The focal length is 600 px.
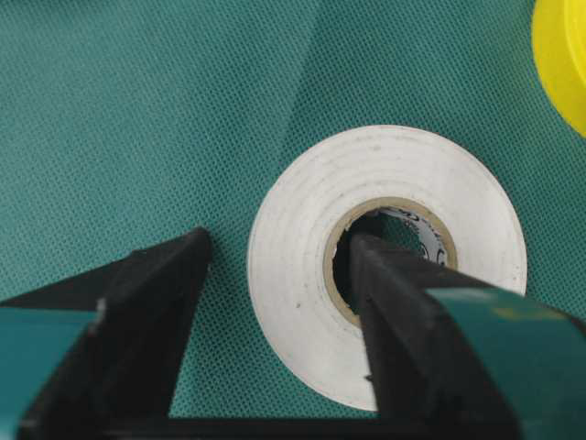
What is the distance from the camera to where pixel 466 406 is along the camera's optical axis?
0.257 feet

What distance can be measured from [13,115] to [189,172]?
0.169ft

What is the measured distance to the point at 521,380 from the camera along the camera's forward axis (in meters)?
0.078

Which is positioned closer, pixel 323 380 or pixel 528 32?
pixel 323 380

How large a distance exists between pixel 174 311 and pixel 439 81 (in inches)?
4.23

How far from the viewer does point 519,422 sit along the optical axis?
0.078 metres

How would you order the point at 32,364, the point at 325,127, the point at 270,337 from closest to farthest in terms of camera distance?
the point at 32,364, the point at 270,337, the point at 325,127

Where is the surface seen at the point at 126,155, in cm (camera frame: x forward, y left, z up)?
(17.0, 4.6, 2.1)

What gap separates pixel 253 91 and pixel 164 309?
78 millimetres

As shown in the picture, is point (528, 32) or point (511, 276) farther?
point (528, 32)

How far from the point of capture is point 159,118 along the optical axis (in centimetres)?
17.2

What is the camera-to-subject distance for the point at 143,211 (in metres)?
0.170

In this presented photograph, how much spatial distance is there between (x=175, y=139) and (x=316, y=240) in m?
0.052

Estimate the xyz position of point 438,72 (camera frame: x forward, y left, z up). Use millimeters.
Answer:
(182, -46, 48)

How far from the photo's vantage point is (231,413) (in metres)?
0.170

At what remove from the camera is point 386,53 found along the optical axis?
0.181m

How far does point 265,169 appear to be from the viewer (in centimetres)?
17.5

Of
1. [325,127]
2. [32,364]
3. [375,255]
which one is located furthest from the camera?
[325,127]

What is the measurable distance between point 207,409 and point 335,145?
0.082 meters

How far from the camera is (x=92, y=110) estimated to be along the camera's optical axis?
0.170 metres

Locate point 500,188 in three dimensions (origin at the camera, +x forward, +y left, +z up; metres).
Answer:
(0.163, -0.058, 0.011)

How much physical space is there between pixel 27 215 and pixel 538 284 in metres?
0.152

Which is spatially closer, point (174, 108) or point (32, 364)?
point (32, 364)
